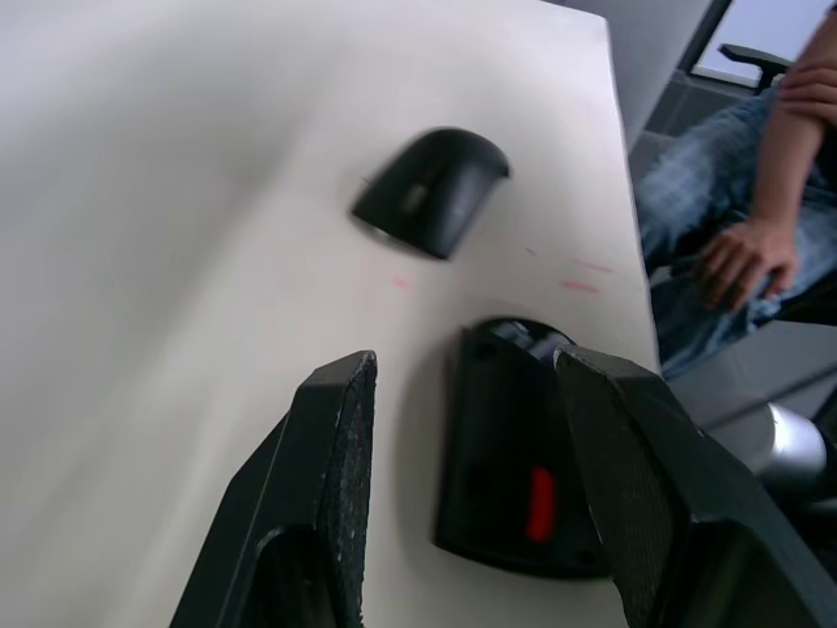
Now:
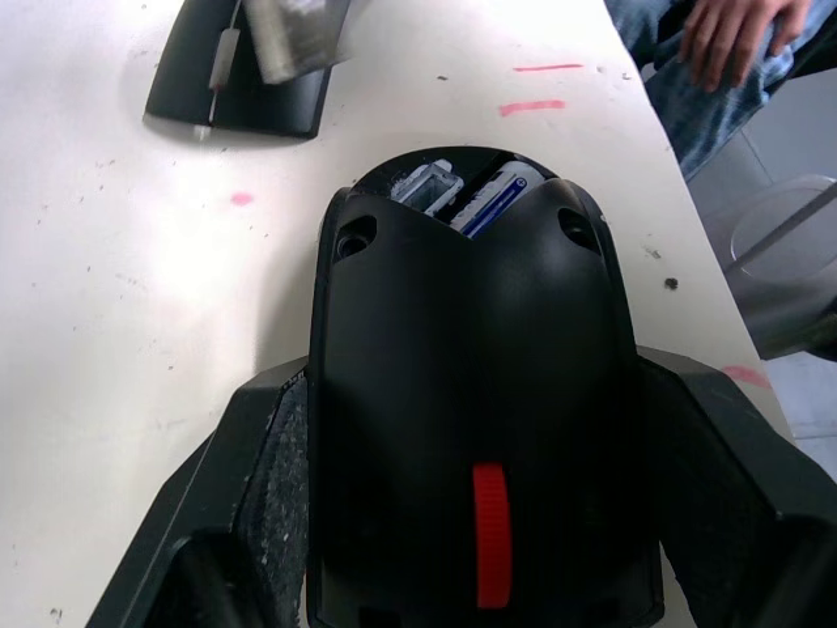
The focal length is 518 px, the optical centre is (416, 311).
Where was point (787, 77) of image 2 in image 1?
[774, 318]
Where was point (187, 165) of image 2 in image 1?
[369, 251]
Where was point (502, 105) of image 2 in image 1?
[562, 280]
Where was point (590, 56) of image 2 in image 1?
[620, 266]
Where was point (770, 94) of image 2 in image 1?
[758, 327]
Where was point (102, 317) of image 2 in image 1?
[310, 322]
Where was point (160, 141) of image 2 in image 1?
[354, 231]
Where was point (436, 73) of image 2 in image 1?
[528, 246]
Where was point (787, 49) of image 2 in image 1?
[775, 297]
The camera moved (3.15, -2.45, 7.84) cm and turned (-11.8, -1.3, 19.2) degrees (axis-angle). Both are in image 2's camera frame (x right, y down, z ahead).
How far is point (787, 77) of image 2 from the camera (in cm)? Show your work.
Same point in image 1: (774, 318)
Lens distortion: too large to triangulate
Estimated depth ≈ 64.7 cm
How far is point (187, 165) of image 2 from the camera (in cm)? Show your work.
Same point in image 1: (369, 251)
Lens distortion: small
Without the rotation = (369, 251) rotated by (11.8, 1.3, -19.2) degrees = (343, 159)
Shift in x = 343 − 187 = 156 px
Pixels from centre = 343 − 416 = -73 px
Depth = (focal length × move right − pixels from centre × move ahead) / shift = (518 × 3.15 − (-73) × 7.84) / 156 = (1631.7 − (-572.32)) / 156 = 2204.02 / 156 = 14.1 cm
